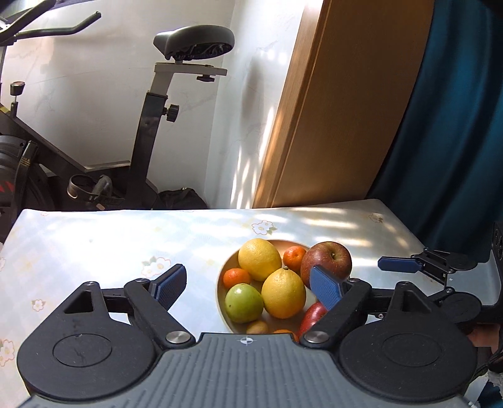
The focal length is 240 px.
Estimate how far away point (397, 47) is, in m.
0.324
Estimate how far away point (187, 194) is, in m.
1.081
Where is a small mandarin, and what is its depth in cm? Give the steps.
Pixel: (236, 278)
Edges: (222, 281), (249, 273)
Size in pixels = sqrt((249 - 222)^2 + (281 - 273)^2) = 28 px
Real size: about 3.6 cm
Depth = focal length * real size / size in pixels = 240 * 3.6 / 28 = 30.9 cm
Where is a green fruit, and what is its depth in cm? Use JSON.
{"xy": [244, 303], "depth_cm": 25.4}
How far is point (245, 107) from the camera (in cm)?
60.5
